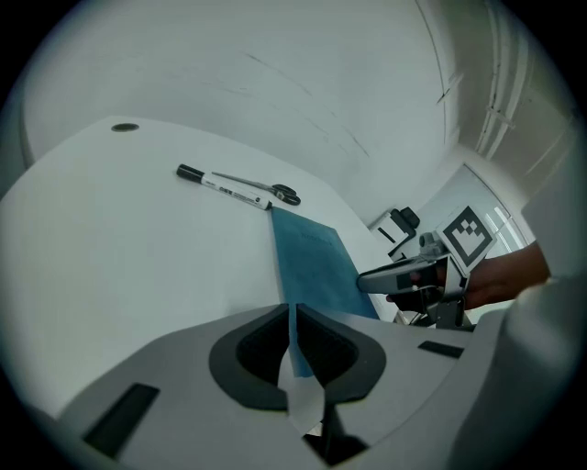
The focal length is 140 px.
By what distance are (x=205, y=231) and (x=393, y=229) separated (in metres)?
1.209

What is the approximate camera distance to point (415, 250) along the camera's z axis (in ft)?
5.799

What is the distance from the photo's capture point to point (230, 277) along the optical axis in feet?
0.398

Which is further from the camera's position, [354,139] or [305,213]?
[354,139]

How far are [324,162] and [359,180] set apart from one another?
471mm

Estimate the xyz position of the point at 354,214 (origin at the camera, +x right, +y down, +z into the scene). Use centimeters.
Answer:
(27.1, -9.2, 57.5)

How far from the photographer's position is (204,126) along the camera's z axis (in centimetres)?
42.6

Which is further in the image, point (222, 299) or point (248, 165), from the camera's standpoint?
point (248, 165)

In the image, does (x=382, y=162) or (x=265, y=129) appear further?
(x=382, y=162)

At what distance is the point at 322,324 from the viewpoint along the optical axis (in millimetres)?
73

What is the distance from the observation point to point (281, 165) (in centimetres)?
45.6

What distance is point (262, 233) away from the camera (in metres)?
0.185

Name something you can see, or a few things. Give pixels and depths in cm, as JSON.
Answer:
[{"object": "notebook", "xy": [312, 261], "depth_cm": 16.8}]

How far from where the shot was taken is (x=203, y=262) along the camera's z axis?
0.115 m

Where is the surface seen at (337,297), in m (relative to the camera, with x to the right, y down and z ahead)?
(0.052, 0.073, 0.150)

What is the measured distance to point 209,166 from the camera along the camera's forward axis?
219mm

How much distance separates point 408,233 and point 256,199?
90.96 inches

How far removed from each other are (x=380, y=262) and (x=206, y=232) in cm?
44.3
